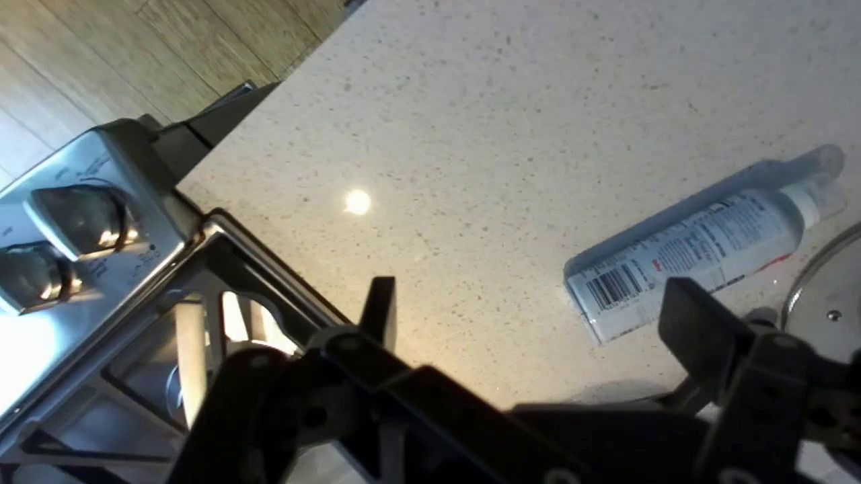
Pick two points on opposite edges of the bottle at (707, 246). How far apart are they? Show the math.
Real span ≈ 5.5 cm
Edges: (692, 214), (727, 286)
Span in pixels = √((727 - 692)² + (286 - 214)²) = 80 px
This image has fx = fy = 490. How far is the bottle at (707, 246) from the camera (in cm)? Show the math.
Depth = focal length · real span / span in pixels = 490 · 5.5 / 80 = 33.7 cm
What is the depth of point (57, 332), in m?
0.38
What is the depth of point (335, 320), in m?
0.40
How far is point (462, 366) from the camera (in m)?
0.43
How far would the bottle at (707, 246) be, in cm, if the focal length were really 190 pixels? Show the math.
Depth = focal length · real span / span in pixels = 190 · 5.5 / 80 = 13.1 cm
